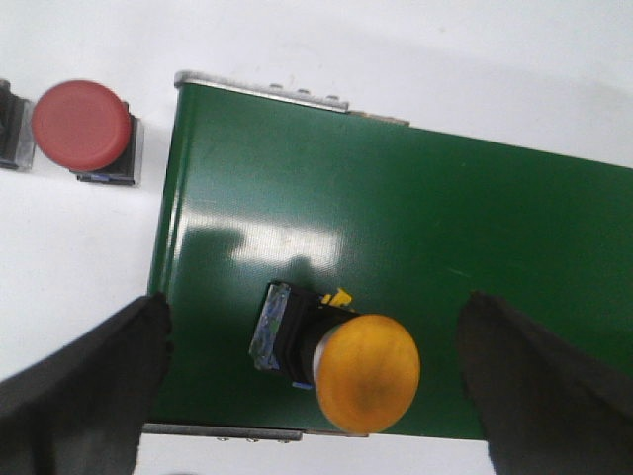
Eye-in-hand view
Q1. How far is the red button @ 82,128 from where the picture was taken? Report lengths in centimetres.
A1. Around 20.7 centimetres.

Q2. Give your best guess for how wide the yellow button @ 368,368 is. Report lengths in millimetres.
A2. Around 33 millimetres.

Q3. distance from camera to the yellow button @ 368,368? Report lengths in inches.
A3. Around 5.7 inches.

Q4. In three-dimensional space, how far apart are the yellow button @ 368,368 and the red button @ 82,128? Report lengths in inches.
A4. Around 6.1 inches.

